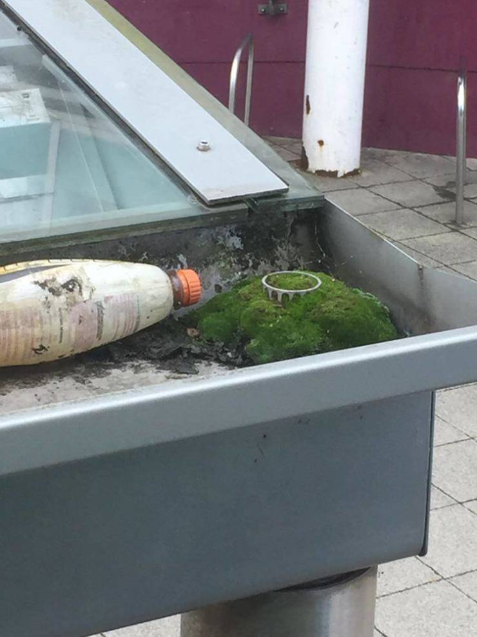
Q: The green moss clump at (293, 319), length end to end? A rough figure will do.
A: 0.2 m
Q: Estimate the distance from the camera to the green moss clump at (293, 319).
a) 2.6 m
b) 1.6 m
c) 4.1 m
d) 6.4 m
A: b
